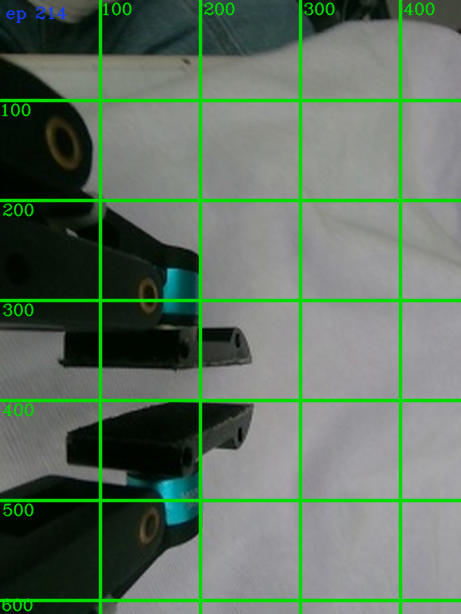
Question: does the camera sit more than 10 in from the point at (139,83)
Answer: No.

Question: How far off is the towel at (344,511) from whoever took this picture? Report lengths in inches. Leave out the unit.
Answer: 7.2

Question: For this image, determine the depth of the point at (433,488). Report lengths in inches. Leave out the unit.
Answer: 8.5

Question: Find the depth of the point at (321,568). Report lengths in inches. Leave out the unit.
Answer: 6.8

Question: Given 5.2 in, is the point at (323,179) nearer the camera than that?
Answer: No.

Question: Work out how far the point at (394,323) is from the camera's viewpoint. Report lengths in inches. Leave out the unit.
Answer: 8.7

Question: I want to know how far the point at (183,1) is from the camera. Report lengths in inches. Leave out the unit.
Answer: 12.2

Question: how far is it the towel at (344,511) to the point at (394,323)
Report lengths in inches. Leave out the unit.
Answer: 3.9

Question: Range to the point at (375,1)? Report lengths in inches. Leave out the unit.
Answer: 42.9

